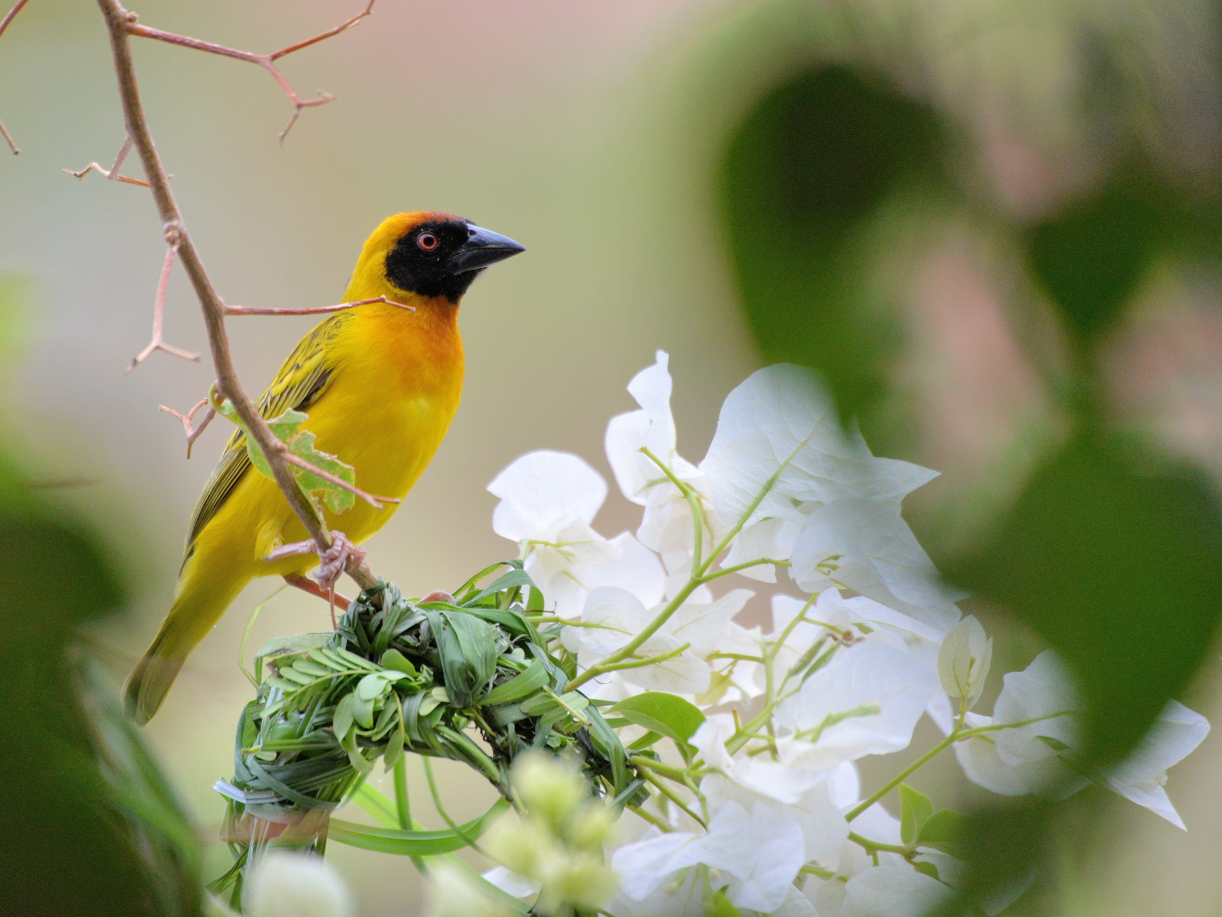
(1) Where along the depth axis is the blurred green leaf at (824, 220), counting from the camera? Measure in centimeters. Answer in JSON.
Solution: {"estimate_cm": 20.1}
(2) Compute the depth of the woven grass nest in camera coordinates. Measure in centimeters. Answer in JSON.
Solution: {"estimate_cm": 28.9}
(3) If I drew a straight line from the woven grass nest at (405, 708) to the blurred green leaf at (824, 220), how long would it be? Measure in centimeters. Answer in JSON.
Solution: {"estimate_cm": 15.1}
